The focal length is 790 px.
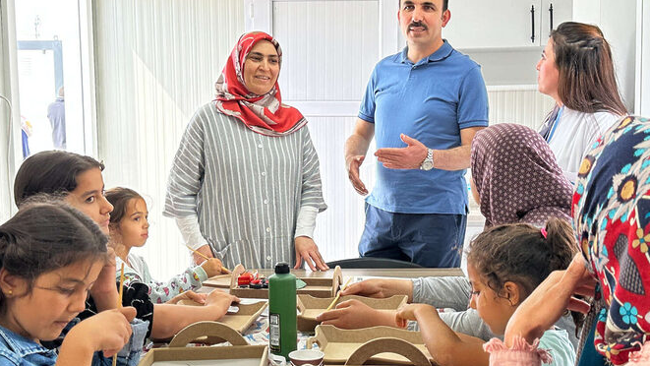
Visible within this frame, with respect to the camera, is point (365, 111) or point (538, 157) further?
point (365, 111)

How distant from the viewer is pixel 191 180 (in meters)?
2.82

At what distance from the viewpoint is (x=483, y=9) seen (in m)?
4.68

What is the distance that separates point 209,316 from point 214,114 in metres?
1.07

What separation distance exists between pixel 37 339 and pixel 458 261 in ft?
7.15

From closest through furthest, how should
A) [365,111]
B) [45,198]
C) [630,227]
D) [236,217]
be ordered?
[630,227]
[45,198]
[236,217]
[365,111]

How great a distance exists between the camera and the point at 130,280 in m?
2.06

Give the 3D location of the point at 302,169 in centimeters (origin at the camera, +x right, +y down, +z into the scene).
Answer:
(-8, -5, 293)

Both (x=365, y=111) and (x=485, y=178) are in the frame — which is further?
(x=365, y=111)

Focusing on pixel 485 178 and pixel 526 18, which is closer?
pixel 485 178

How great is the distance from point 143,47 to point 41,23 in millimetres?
762

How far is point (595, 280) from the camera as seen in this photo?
127cm

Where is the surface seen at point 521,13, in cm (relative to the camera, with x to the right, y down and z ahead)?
(116, -99, 466)

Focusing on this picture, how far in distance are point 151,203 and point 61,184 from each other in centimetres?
325

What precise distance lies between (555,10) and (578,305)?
3.56m

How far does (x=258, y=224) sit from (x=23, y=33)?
3.22m

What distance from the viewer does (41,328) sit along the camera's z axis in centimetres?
137

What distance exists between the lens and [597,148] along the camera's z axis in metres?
1.15

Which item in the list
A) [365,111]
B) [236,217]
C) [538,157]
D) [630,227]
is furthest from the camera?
[365,111]

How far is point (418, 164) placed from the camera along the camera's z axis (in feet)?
9.93

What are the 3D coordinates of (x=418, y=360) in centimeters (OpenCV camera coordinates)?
(19, 37, 163)

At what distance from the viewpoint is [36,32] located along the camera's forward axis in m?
5.34

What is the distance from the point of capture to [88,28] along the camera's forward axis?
509 centimetres
